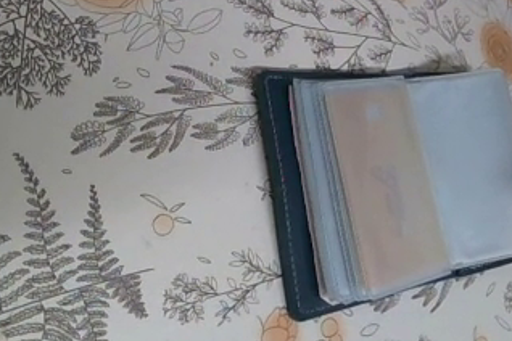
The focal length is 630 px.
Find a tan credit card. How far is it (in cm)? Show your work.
Pixel: (384, 174)
Opposite edges: (364, 83), (409, 284)
Size in pixels = √((409 − 364)² + (284 − 83)²) = 206 px
Real size ≈ 9.2 cm
Distance = focal length × real size ÷ size in pixels = 630 × 9.2 ÷ 206 = 28.1 cm
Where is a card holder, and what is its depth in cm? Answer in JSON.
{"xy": [272, 82], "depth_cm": 27.2}
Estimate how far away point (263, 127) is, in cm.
26.8
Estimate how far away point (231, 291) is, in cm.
24.0
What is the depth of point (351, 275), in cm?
26.0
